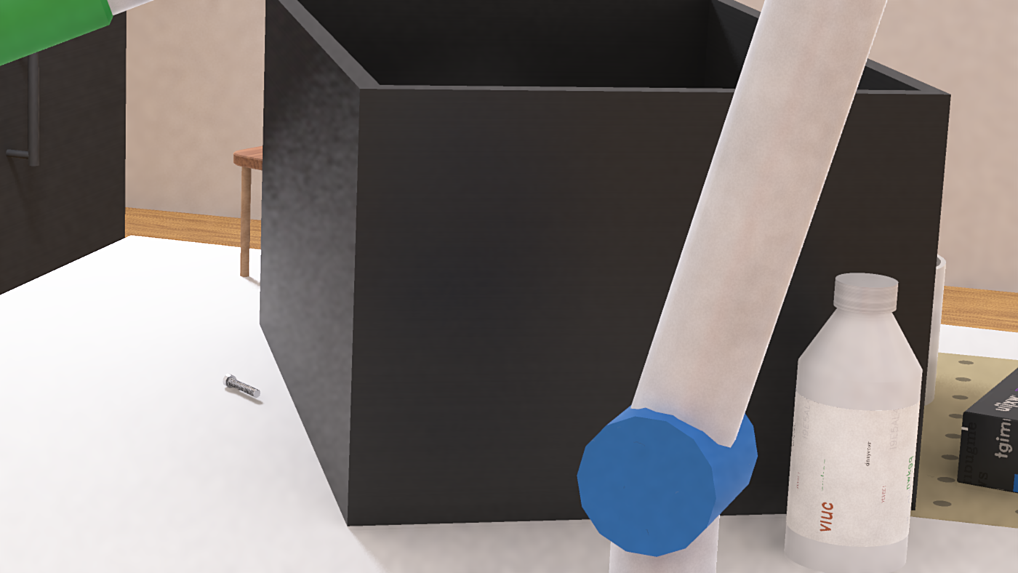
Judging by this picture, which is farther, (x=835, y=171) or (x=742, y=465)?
(x=835, y=171)

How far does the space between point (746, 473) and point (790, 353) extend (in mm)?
256

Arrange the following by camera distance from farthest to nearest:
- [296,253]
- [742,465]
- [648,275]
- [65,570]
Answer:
[296,253]
[648,275]
[65,570]
[742,465]

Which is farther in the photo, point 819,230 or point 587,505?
point 819,230

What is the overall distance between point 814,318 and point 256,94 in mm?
3722

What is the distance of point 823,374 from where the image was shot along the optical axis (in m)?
1.170

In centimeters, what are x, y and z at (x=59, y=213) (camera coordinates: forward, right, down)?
(271.1, -49.7, -8.1)

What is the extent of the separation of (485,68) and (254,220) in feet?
11.134

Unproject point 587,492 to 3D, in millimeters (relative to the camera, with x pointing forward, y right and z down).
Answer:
(974, 31, 82)

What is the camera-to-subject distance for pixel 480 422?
4.014 feet

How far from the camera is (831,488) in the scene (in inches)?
46.36

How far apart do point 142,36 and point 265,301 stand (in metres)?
3.440

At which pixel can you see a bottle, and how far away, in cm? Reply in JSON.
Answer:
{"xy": [854, 435], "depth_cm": 116.9}

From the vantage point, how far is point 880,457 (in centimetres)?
117.2

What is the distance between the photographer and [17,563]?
45.38 inches

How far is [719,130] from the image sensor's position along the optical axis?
3.979 ft

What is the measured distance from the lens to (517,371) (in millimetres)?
1221

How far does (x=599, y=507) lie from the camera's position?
3.195 feet
